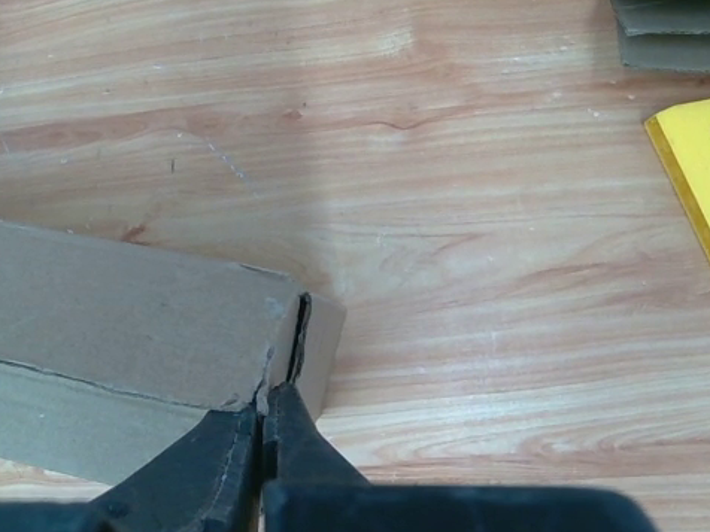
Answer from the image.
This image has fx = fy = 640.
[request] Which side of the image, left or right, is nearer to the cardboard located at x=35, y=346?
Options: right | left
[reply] left
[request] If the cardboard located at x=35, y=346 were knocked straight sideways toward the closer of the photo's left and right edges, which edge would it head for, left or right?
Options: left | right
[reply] left
